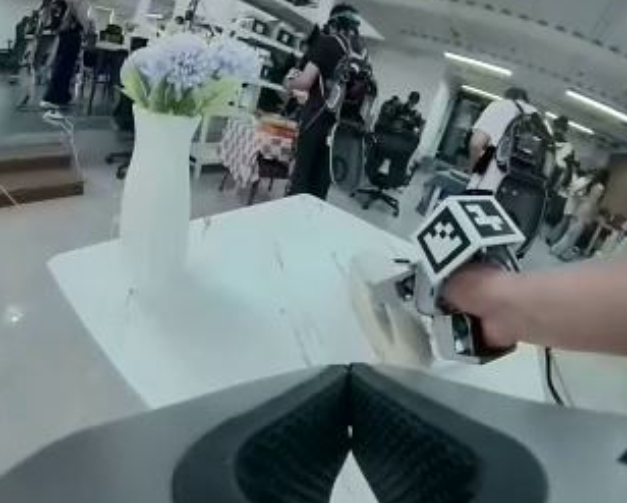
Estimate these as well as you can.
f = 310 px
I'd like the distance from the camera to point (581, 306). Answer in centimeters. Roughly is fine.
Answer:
20
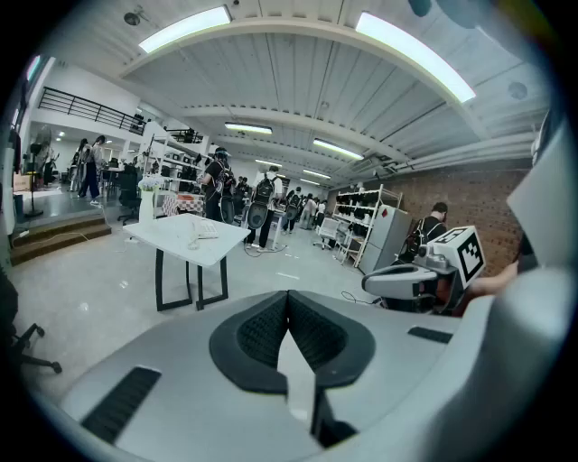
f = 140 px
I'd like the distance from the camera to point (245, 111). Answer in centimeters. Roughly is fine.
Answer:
234
